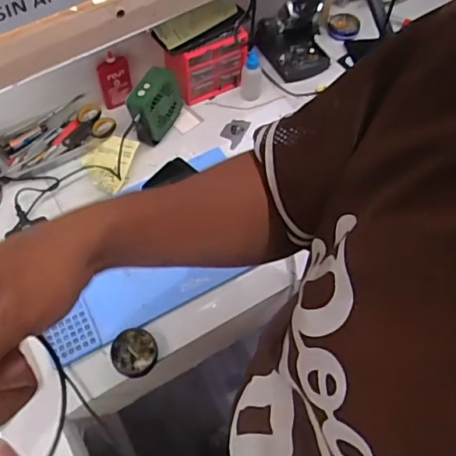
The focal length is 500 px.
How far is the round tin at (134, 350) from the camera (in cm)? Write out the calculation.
Edge pixels: (134, 327), (134, 378)
True size ≈ 7.0 cm
Size in pixels = 378 − 327 = 51 px
Depth = focal length × true size ÷ size in pixels = 500 × 7.0 ÷ 51 = 68.6 cm
